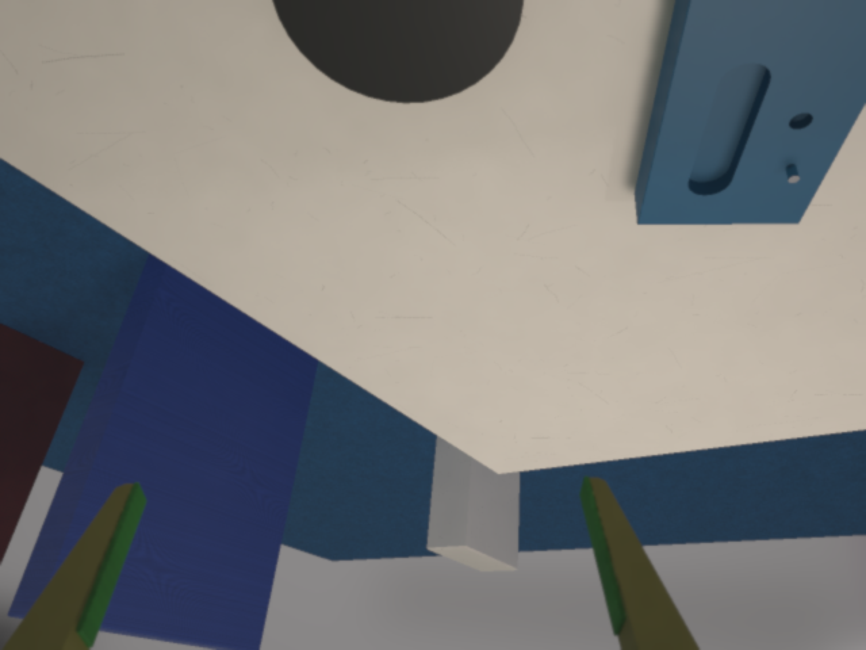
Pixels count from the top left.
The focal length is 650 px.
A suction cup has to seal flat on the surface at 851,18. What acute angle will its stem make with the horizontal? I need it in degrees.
approximately 90 deg
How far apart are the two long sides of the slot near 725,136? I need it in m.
approximately 0.019 m
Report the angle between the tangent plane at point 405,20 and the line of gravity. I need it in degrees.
approximately 90 deg
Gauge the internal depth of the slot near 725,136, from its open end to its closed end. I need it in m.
approximately 0.008 m
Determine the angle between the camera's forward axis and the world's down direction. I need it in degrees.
approximately 59 deg
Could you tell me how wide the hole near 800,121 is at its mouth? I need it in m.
approximately 0.009 m
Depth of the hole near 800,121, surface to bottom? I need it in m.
approximately 0.005 m
